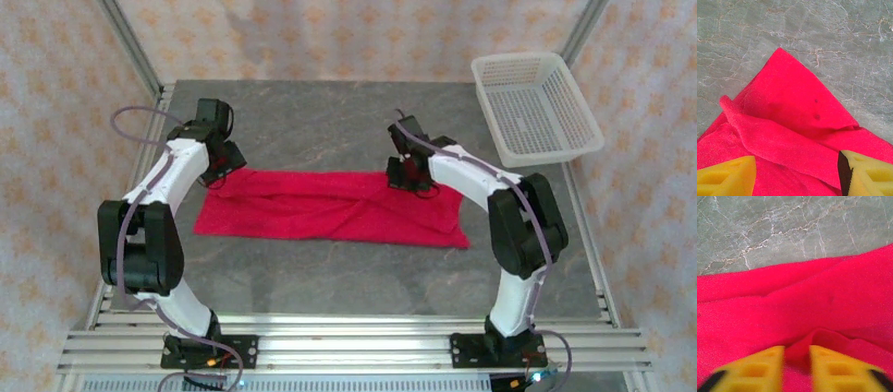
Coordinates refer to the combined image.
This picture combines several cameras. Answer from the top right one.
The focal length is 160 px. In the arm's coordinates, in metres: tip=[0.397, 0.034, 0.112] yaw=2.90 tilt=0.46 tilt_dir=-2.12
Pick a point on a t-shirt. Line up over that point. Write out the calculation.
T-shirt: at (788, 94)
Where the gripper would land: (787, 132)
Gap right in the image ≈ 0.004 m
Gap up in the image ≈ 0.039 m
Image right, in the arm's axes = (cos(yaw), sin(yaw)) = (cos(2.90), sin(2.90)) = (-0.971, 0.239)
Image up, in the arm's axes = (-sin(yaw), cos(yaw)) = (-0.239, -0.971)
Move = gap right · image right + gap up · image up = 0.004 · (-0.971, 0.239) + 0.039 · (-0.239, -0.971) = (-0.013, -0.037) m
Target = tip + move = (0.397, 0.034) + (-0.013, -0.037) = (0.384, -0.003) m
Length of the move = √((-0.013)² + (-0.037)²) = 0.039 m
Already lined up (within 0.02 m)? 0.039 ≥ 0.02, so no
